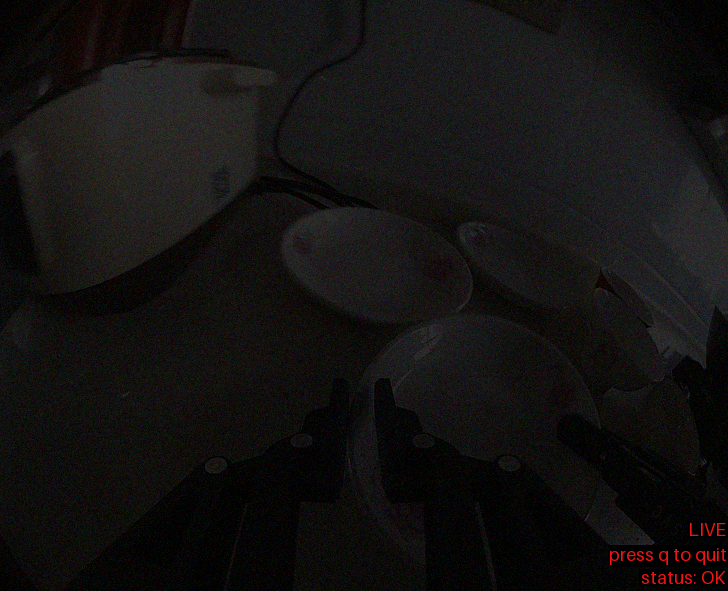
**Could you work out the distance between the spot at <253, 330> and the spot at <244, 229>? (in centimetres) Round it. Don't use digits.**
twelve centimetres

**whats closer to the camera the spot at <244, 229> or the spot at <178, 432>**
the spot at <178, 432>

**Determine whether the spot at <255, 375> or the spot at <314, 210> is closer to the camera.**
the spot at <255, 375>

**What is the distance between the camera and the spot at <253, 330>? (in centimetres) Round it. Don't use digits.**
sixteen centimetres

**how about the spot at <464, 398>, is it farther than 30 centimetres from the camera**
no

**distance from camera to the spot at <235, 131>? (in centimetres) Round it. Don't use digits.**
sixteen centimetres

